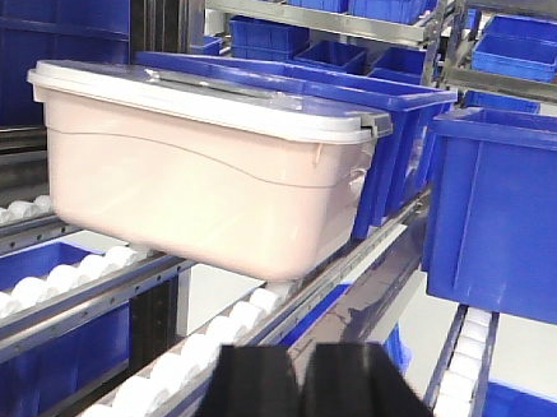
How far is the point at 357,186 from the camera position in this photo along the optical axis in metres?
0.60

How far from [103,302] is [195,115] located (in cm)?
17.1

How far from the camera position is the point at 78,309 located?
501mm

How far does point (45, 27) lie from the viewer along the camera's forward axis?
938 millimetres

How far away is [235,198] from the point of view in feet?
1.75

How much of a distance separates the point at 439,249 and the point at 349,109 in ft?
0.48

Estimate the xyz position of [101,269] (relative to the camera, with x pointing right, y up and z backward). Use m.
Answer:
(-0.151, -0.052, -0.546)

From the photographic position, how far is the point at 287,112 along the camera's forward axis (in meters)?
0.49

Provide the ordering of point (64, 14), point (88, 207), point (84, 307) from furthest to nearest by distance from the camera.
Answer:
point (64, 14) > point (88, 207) > point (84, 307)

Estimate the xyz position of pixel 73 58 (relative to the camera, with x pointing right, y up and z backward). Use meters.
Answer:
(-0.320, 0.235, -1.006)

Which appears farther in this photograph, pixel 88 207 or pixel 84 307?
pixel 88 207

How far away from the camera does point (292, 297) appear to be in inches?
21.36

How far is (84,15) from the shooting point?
3.305 ft

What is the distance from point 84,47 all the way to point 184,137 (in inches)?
22.77

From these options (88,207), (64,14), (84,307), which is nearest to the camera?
(84,307)

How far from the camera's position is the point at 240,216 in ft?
1.76

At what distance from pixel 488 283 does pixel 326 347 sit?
1.580ft

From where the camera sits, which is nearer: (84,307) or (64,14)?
(84,307)

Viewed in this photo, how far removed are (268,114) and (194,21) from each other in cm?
43.0

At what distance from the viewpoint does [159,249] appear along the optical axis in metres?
0.58

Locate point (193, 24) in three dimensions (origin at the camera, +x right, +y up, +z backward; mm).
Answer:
(-115, 248, -862)

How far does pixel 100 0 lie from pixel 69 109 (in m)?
0.54
